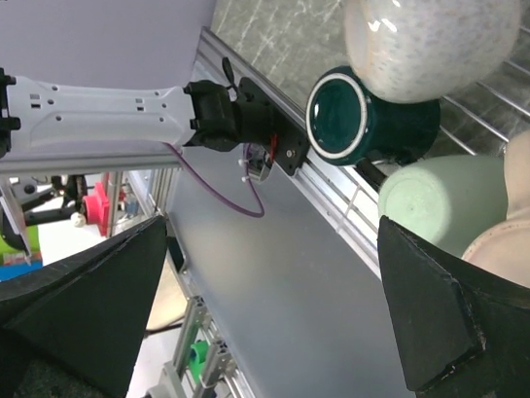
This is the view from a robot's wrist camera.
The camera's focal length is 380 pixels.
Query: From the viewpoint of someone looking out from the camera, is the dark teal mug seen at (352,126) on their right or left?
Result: Right
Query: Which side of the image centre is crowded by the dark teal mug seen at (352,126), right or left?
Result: Right
